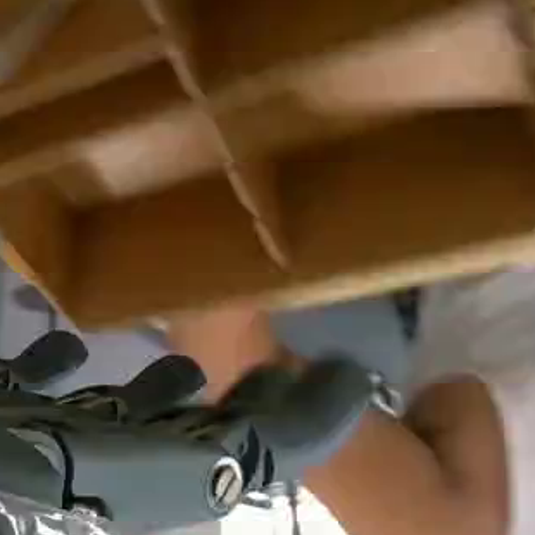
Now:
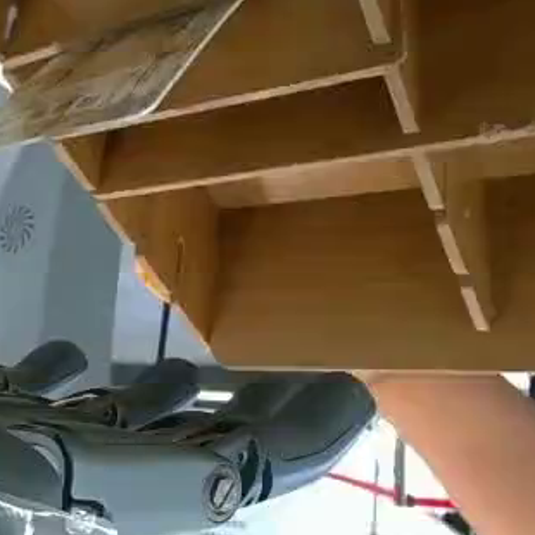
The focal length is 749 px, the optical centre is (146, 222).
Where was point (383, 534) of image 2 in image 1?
out of view
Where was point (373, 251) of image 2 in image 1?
[196, 223]
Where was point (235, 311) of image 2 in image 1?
[91, 291]
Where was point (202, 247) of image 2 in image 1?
[58, 241]
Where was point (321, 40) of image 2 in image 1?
[123, 34]
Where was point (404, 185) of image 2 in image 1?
[214, 170]
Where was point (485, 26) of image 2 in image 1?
[240, 21]
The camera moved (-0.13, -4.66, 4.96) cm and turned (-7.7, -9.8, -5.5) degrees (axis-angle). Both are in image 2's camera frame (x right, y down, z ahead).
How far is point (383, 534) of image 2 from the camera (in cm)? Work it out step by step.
Match in image 1: out of view, so can't triangulate
Depth ≈ 593.3 cm
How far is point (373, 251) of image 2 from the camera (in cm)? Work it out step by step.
Match in image 1: (196, 223)
Lens distortion: small
With the camera's turn undone = (196, 223) rotated by (7.7, 9.8, 5.5) degrees = (333, 132)
Parallax in y = 132 − 251 = -119 px
Pixels from centre = 132 − 222 = -90 px
Depth = (focal length × move down − pixels from centre × move ahead) / parallax = (749 × (-4.66) − (-90) × 4.96) / (-119) = (-3490.34 − (-446.4)) / (-119) = -3043.94 / (-119) = 25.6 cm
